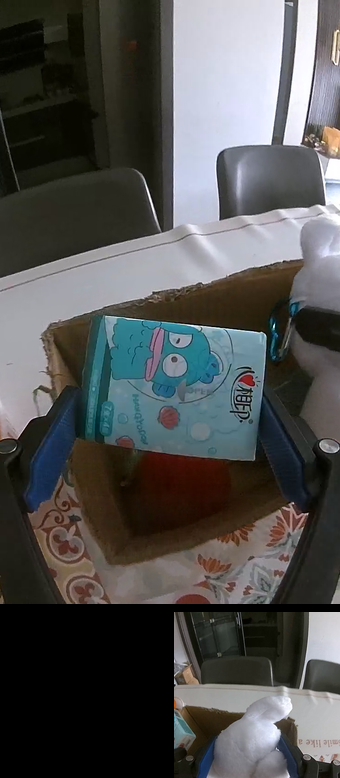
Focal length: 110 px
The surface at <283, 753> or the surface at <263, 669>: which one is farther away from the camera? Answer in a sentence.
Answer:
I'd go with the surface at <263, 669>.
Between the white plush rabbit at <251, 745> and the tissue pack at <175, 730>, what's the distance in centimetres? Tell me briefly.
Answer:
Approximately 9.7 centimeters.
Check whether the distance from the camera to the white plush rabbit at <251, 745> is below 10 centimeters. Yes or no?
Answer:
yes
What's the z-distance of the tissue pack at <175, 730> from the camera in centimetres? Tell me briefly.
Answer:
Roughly 10.1 centimeters from the viewpoint.
For this image, determine the depth of the surface at <270, 621>. Give it in centimetres. Tell me briefly.
Answer:
Depth: 120.7 centimeters.
Compared with the surface at <280, 708>, is the surface at <334, 704> closer to the camera? Yes or no?
Answer:
no
Estimate how far from the lens the surface at <242, 740> is. Give it in centimetres. Tell me briefly.
Answer:
8.8 centimeters or so.
